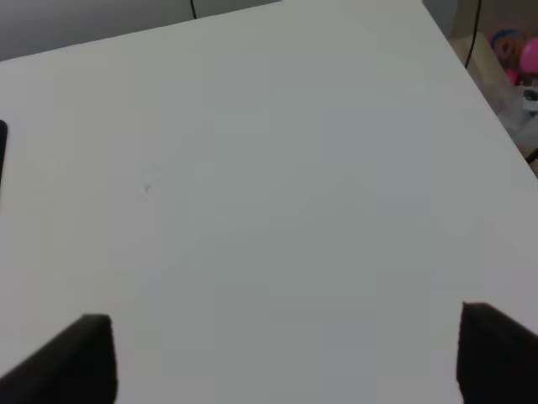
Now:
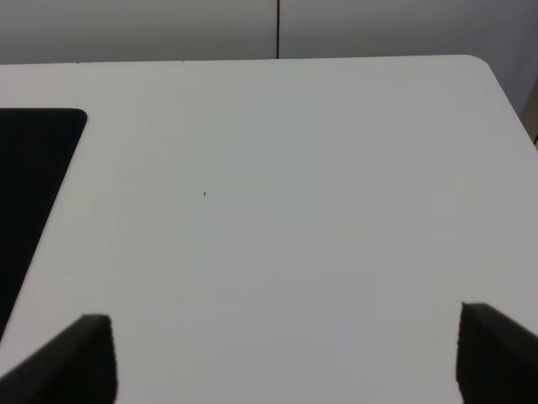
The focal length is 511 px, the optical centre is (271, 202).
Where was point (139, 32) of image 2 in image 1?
[44, 15]
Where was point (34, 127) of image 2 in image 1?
out of view
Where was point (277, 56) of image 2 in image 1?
[195, 16]
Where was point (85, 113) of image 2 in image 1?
[4, 123]
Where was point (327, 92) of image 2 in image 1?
[254, 51]
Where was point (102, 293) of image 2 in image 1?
[67, 316]
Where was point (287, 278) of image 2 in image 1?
[247, 262]
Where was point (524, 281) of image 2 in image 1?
[472, 219]
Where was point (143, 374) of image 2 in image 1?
[125, 391]
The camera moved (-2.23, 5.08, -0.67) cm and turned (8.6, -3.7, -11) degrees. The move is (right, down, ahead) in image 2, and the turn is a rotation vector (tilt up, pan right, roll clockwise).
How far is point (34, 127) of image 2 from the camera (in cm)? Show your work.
Match in image 1: out of view, so can't triangulate
Estimated depth ≈ 54.7 cm
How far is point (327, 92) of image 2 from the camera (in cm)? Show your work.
Match in image 1: (254, 51)
Lens distortion: small
Without the rotation = (254, 51) rotated by (-8.6, 3.7, 11) degrees = (308, 134)
Shift in y = 134 − 92 = 42 px
Pixels from centre = 134 − 202 = -68 px
Depth = (focal length × move down − pixels from centre × move ahead) / shift = (511 × 5.08 − (-68) × (-0.67)) / 42 = (2595.88 − 45.56) / 42 = 2550.32 / 42 = 60.7 cm
